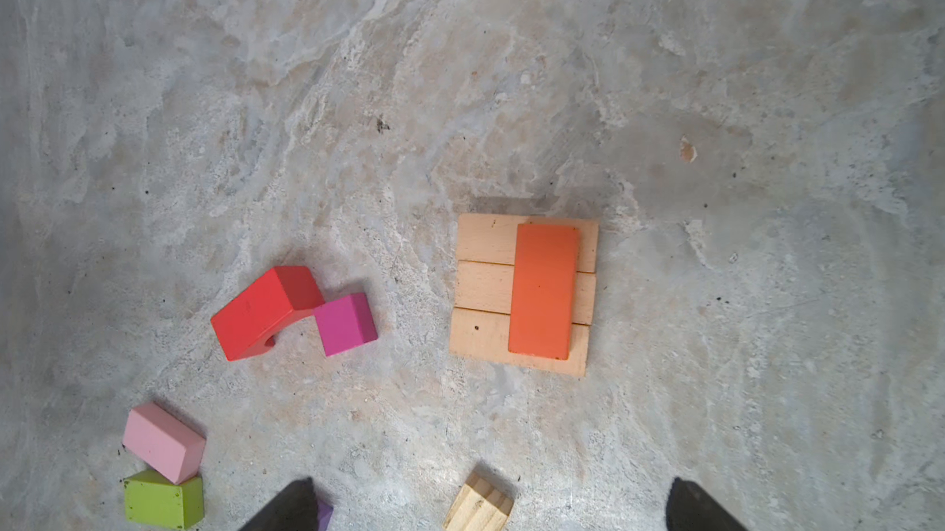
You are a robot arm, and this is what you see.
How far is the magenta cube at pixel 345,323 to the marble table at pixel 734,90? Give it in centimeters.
23.8 cm

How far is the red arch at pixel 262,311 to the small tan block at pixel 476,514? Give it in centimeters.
16.7 cm

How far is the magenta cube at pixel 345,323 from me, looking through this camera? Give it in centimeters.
23.5 cm

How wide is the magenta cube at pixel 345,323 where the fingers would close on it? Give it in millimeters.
34 mm

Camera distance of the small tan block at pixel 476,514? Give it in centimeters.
21.5 cm

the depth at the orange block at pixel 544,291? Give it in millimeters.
187 mm

